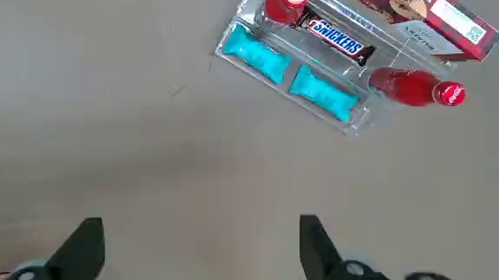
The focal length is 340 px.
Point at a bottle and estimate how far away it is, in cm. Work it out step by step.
Location: (415, 88)
Opposite edges: (415, 106), (418, 70)
Apparent span = √((418 − 415)² + (106 − 70)²) = 36 px
Actual span ≈ 4.9 cm
Distance = focal length × actual span / apparent span = 340 × 4.9 / 36 = 46.3 cm
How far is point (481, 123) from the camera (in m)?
0.649
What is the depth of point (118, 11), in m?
0.628
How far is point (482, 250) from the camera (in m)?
0.686
